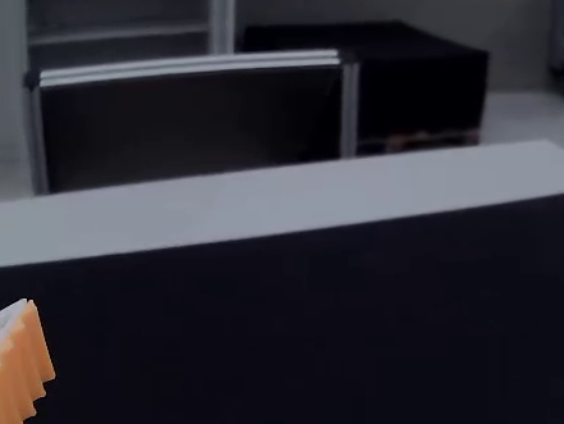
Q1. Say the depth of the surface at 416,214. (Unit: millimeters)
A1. 951

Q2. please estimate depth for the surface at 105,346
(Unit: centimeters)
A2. 65.3

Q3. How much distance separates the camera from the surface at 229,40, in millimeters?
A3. 3062

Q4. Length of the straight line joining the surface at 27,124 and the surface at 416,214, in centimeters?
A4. 98.2

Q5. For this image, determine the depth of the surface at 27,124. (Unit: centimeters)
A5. 152.0

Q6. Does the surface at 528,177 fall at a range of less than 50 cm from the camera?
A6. No.

